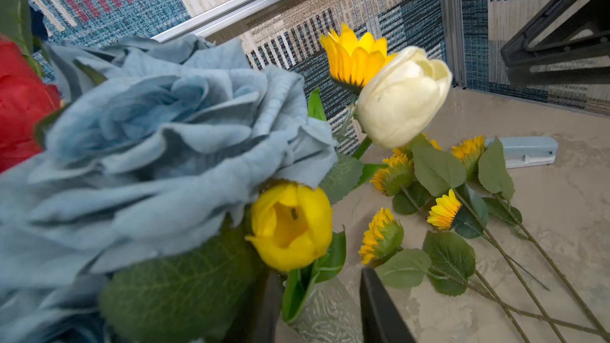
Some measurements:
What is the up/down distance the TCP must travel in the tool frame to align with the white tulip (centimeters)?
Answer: 5.1 cm up
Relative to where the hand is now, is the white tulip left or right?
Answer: right
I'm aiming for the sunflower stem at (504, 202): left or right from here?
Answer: right
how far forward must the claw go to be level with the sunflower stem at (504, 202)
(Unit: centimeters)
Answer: 24.4 cm
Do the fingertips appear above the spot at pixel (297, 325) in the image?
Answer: yes
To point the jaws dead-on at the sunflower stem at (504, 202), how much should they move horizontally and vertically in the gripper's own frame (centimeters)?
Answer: 27.7 cm right / 17.1 cm down
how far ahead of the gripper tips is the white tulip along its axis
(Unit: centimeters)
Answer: 4.8 cm
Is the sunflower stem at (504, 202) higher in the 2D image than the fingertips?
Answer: yes
